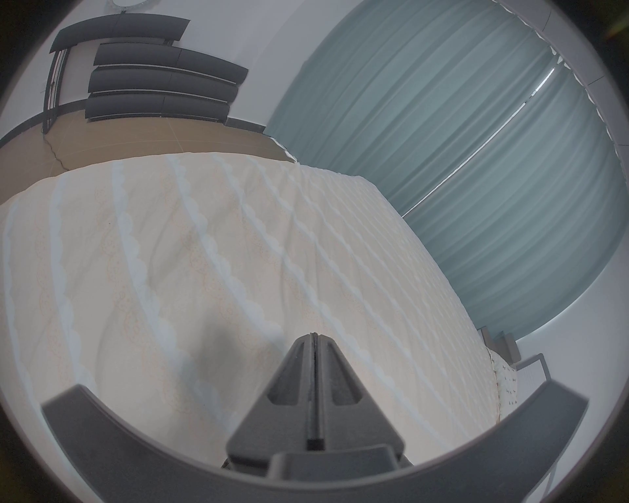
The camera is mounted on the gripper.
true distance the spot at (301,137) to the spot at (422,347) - 182.9cm.
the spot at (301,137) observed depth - 148.9cm.
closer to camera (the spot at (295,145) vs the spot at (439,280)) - The spot at (439,280).
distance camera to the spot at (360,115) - 113.0cm.
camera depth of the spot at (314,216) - 31.6cm.
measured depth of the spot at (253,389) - 10.7cm.
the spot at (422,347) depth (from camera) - 28.2cm.
